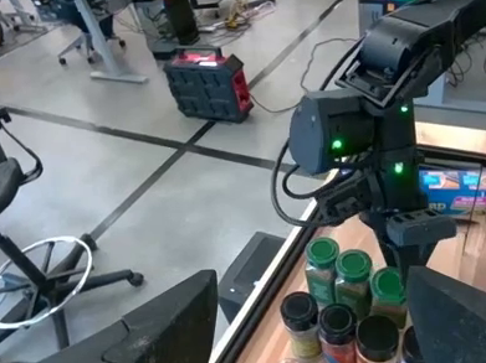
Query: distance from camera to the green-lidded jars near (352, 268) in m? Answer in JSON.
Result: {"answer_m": 0.492}
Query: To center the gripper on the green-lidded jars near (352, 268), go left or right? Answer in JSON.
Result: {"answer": "right"}
